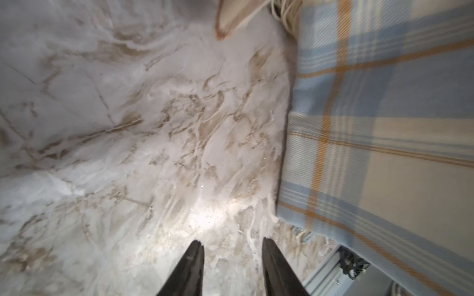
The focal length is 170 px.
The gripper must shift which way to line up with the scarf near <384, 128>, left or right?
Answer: right
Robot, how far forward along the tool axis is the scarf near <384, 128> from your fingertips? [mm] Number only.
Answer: 105
